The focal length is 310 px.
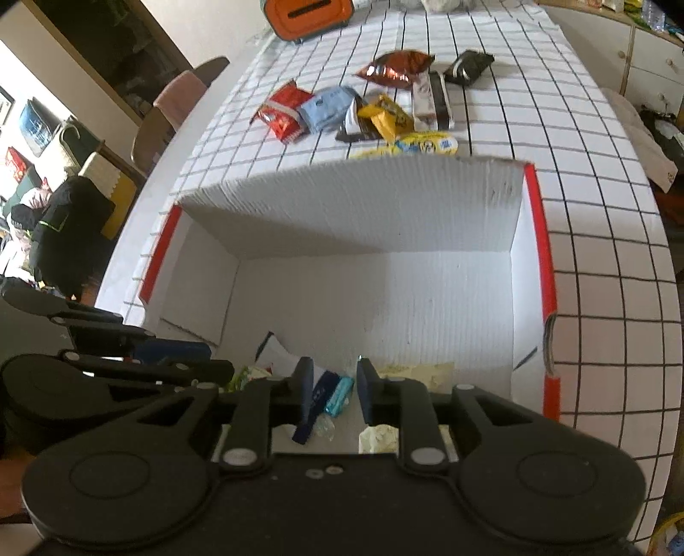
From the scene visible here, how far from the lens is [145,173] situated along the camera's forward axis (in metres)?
0.65

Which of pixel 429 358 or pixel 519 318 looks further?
pixel 429 358

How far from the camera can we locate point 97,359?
0.10 meters

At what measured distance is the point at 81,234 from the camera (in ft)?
4.26

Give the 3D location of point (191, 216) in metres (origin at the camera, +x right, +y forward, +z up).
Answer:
(-0.130, 0.261, 0.067)

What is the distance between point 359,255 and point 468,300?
0.341 feet

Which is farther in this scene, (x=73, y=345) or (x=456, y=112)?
(x=456, y=112)

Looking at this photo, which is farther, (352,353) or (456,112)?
(456,112)

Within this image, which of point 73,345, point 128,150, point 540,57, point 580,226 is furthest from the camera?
point 128,150

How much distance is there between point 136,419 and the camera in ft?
0.20

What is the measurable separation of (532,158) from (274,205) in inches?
10.39

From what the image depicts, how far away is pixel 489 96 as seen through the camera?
0.32 meters

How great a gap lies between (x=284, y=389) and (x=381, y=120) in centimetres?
31.3

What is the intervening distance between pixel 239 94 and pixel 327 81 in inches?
8.10

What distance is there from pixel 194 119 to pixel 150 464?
70.2cm

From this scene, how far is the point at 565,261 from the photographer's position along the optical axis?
218mm

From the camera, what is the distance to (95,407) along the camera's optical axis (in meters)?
0.08

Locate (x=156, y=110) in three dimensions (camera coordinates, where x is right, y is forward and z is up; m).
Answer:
(-0.487, 0.664, 0.489)

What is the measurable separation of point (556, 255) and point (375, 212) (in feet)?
0.53

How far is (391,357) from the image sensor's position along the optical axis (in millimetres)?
240

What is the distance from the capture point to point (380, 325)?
0.25 meters

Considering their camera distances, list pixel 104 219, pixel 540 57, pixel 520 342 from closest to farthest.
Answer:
1. pixel 520 342
2. pixel 540 57
3. pixel 104 219

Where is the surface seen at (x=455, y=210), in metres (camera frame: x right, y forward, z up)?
(0.082, 0.201, 0.055)
